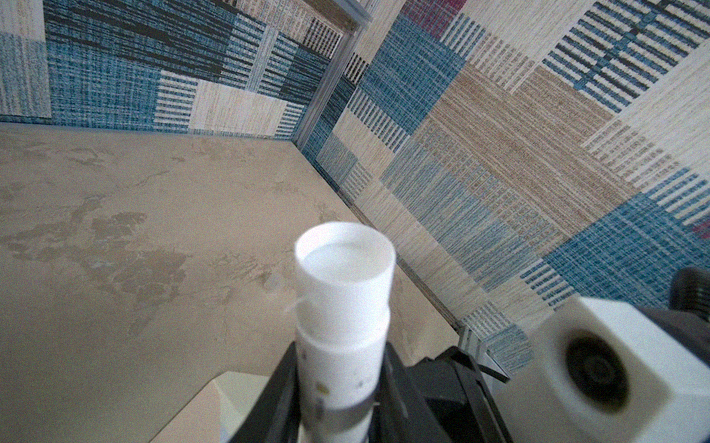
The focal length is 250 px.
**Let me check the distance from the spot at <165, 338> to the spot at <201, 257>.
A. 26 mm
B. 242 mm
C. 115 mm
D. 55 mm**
C. 115 mm

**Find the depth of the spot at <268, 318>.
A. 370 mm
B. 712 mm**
A. 370 mm

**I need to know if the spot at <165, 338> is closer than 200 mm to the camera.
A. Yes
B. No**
B. No

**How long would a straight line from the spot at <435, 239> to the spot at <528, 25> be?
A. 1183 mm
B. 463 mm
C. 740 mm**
B. 463 mm

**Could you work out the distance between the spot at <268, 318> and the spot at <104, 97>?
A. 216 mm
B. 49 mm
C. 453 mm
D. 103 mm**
C. 453 mm

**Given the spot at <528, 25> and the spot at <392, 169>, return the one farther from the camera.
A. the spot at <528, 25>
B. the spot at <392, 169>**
B. the spot at <392, 169>

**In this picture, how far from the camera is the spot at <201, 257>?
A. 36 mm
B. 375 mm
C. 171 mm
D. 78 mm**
B. 375 mm

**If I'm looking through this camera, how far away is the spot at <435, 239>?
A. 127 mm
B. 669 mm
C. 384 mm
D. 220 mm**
B. 669 mm

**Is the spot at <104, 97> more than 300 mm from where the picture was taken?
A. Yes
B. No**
A. Yes

